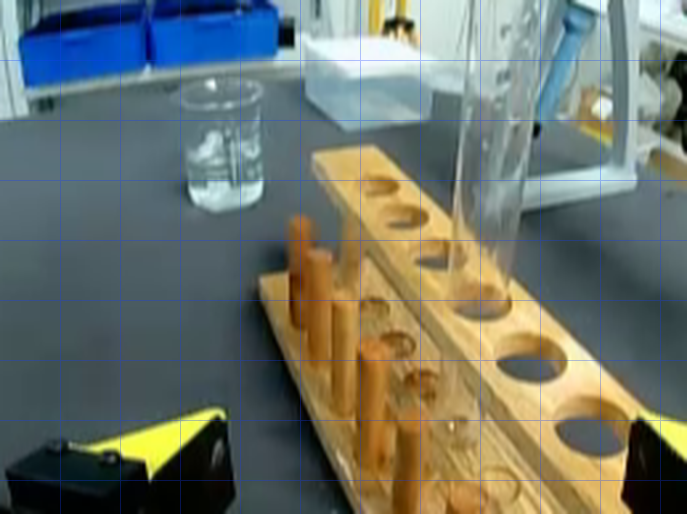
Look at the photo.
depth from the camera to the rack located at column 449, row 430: 21.5 cm.
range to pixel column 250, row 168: 40.3 cm.
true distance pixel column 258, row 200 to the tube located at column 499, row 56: 30.6 cm.
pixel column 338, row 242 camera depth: 37.4 cm.
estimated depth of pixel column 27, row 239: 37.3 cm.
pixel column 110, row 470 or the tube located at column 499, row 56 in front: Pixel column 110, row 470.
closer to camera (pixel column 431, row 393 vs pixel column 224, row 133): Pixel column 431, row 393.
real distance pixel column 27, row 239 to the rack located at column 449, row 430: 33.1 cm.
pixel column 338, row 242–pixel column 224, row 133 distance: 10.9 cm.
